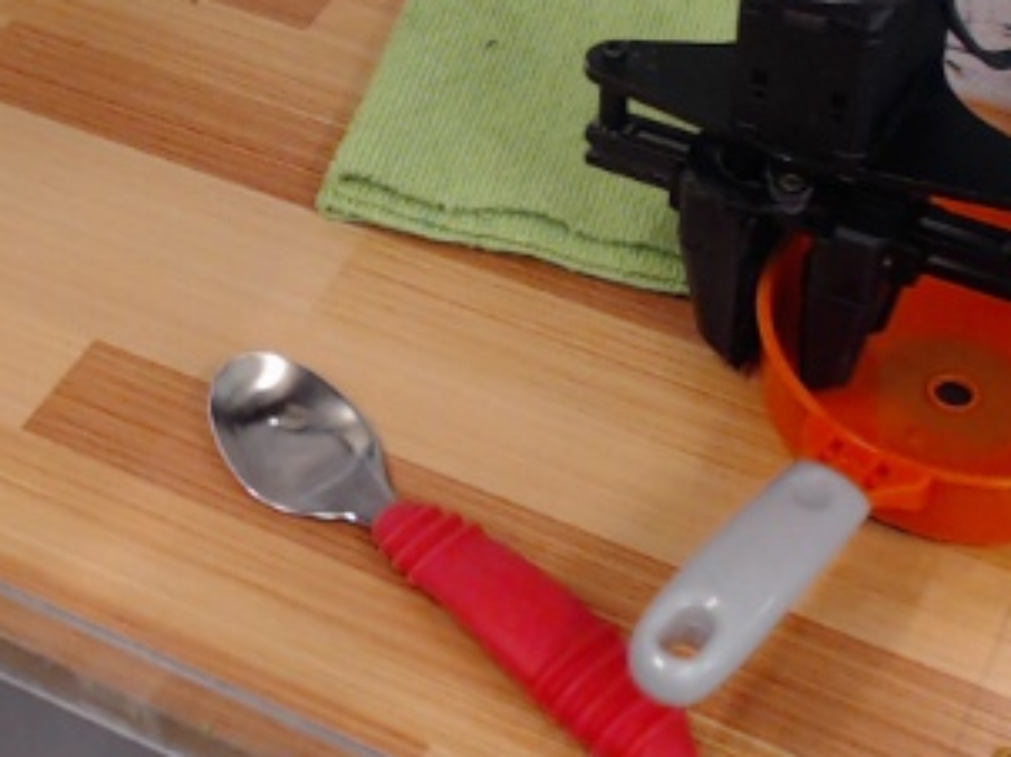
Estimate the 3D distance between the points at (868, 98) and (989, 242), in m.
0.045
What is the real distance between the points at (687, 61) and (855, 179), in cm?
4.9
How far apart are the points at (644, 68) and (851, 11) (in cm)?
6.8
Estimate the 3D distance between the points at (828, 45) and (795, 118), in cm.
2.1
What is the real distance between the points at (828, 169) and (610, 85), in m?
0.052
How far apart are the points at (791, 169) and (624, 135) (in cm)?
4.8
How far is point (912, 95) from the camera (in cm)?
41.1
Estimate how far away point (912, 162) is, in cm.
40.3
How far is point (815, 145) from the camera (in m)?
0.403
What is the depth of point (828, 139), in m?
0.400
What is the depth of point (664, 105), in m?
0.424
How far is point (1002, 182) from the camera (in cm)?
39.6
